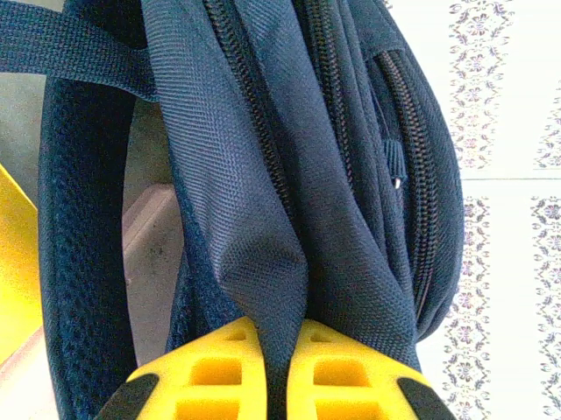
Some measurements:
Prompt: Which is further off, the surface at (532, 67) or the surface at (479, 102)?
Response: The surface at (479, 102), I'd say.

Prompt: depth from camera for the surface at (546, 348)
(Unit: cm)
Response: About 53.1 cm.

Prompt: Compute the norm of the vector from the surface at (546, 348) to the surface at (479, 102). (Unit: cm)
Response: It comes to 39.8 cm.

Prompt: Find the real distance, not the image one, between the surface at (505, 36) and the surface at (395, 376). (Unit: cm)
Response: It's about 52.2 cm.

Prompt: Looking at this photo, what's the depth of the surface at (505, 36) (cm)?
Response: Depth: 43.1 cm.

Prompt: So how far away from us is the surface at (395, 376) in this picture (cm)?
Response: Its depth is about 6.3 cm.

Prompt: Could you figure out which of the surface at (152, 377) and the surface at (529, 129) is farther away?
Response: The farther one is the surface at (529, 129).

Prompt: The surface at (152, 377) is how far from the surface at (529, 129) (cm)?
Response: Around 68.0 cm, point to point.

